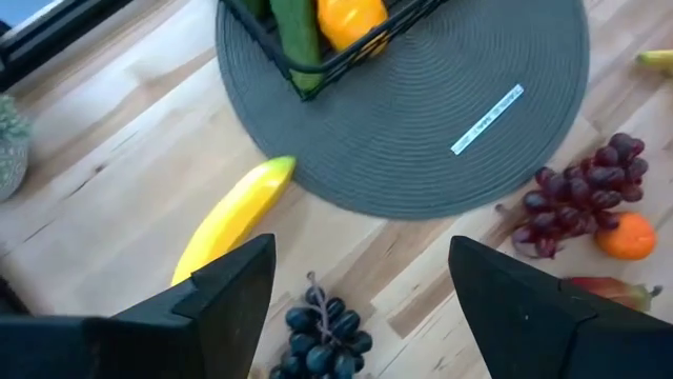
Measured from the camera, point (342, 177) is 31.0 cm away.
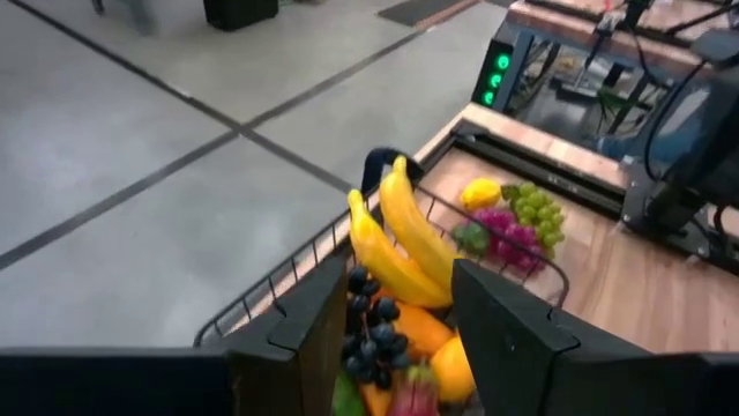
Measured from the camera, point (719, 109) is 45.8 cm away.
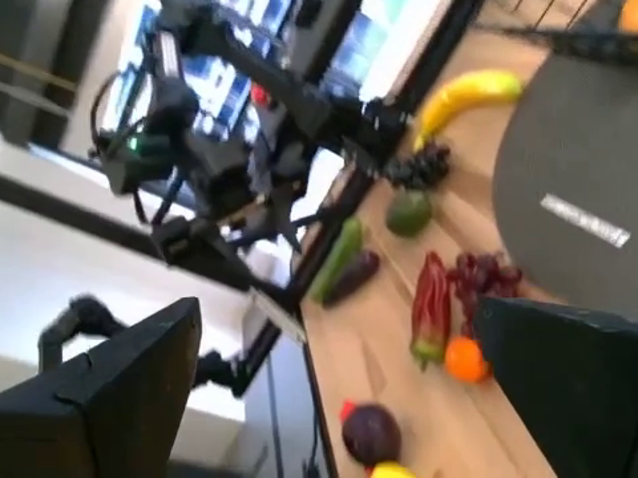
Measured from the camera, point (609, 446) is 6.9 cm away.
